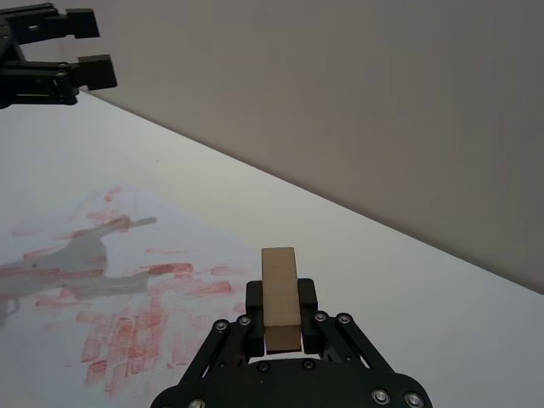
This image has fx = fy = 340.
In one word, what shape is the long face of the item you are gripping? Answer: Rectangular
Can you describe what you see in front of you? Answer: My black gripper is holding a small tan block above a white surface. To the left is a sheet of paper covered in red marks, with a shadow falling across it. Part of another black gripper shows at the upper left, and a plain wall is behind the surface.
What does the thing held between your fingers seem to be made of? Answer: It seems to be made of wood.
What's the distance to the stamp near [280, 292] from the camera position? Use a full sentence. Answer: The distance from the camera to the stamp near [280, 292] is 157 mm.
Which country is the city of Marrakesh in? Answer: Morocco
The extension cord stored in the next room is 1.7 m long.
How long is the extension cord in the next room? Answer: The extension cord is 1.7 m long.
